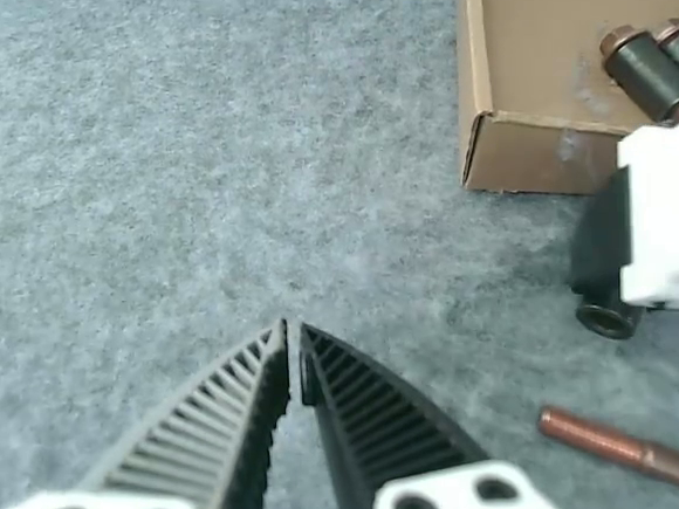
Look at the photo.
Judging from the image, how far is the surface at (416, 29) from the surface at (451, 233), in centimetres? ~10.4 centimetres
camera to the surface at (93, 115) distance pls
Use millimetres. ~230 millimetres
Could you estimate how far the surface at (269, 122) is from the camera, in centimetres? ~21.9 centimetres
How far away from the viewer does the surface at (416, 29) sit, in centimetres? ~23.4 centimetres
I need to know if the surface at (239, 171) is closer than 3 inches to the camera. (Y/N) N
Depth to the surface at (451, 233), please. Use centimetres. ~18.8 centimetres
